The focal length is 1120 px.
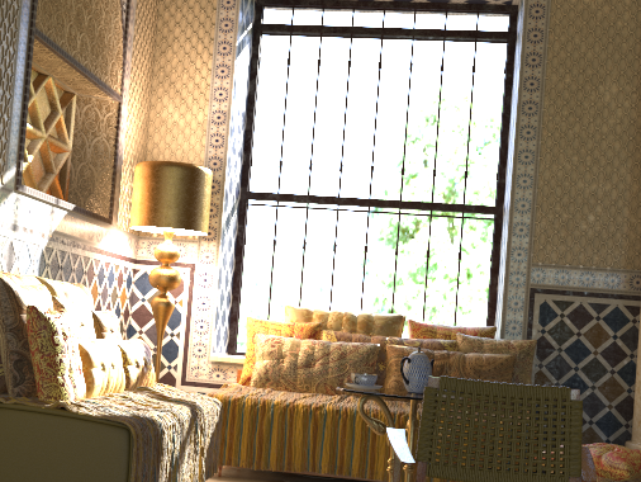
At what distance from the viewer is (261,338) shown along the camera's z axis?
34.5 feet

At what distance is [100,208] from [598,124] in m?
4.81

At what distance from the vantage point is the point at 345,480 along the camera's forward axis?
10.4 m

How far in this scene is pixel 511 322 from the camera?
11.0 m

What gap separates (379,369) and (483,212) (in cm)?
248

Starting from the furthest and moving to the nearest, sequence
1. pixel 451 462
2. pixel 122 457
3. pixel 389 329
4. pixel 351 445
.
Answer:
1. pixel 389 329
2. pixel 351 445
3. pixel 122 457
4. pixel 451 462

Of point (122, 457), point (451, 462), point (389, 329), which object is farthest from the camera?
point (389, 329)

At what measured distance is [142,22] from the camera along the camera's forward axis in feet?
36.2

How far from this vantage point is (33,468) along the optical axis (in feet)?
21.5

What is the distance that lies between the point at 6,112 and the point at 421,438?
434cm

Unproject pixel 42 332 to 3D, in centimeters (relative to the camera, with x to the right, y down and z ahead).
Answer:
(-171, 57, 678)

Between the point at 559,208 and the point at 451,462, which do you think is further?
the point at 559,208

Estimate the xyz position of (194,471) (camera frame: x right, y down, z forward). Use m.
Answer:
(-0.92, 1.68, 8.08)

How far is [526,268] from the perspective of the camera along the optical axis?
1100 cm

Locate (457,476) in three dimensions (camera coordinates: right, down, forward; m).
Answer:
(0.55, 0.95, 4.58)

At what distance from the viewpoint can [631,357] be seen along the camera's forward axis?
10841 millimetres

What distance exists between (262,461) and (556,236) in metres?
3.61

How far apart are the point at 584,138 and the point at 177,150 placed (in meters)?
3.99

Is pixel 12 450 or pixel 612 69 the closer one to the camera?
pixel 12 450

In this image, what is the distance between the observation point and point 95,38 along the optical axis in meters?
9.52

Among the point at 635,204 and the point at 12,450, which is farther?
the point at 635,204

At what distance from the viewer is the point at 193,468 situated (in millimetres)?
8069

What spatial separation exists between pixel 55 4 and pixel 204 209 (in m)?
2.65
